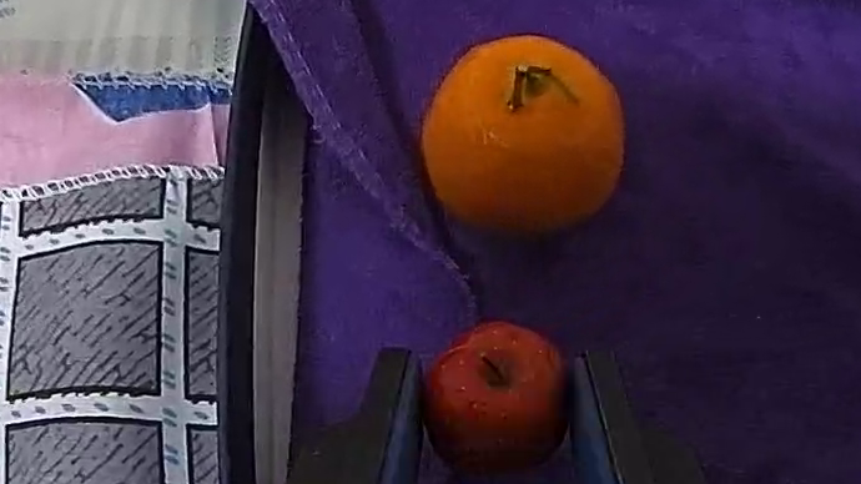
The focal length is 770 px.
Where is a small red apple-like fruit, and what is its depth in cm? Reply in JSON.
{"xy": [498, 394], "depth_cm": 11.3}
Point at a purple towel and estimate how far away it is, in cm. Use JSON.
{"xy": [758, 86], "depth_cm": 20.9}
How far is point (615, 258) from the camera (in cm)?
17.4
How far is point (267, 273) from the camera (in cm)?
14.4
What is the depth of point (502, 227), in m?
0.161
